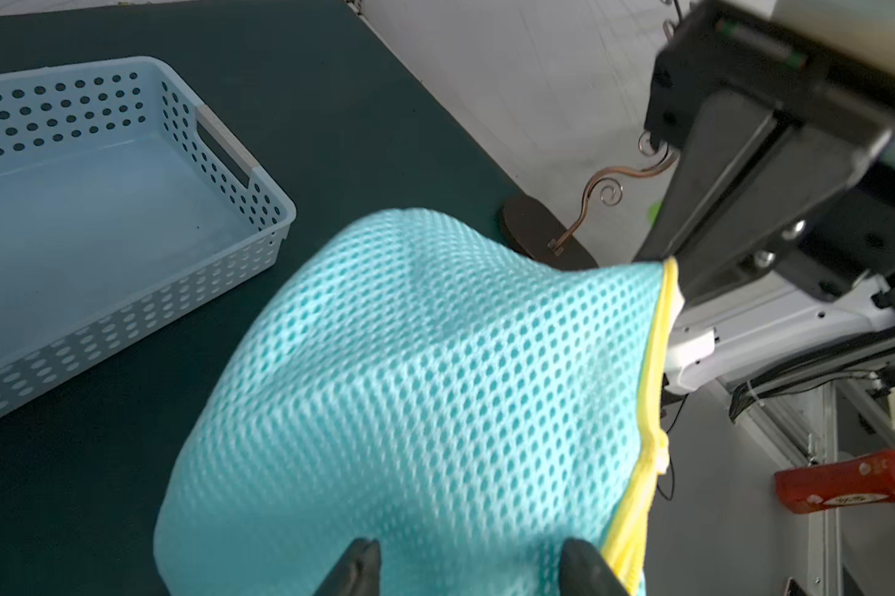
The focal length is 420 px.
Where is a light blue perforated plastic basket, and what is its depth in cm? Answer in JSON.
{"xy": [81, 204], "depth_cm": 39.1}
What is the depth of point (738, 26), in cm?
13.5
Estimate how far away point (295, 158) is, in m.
0.538
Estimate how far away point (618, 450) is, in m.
0.097
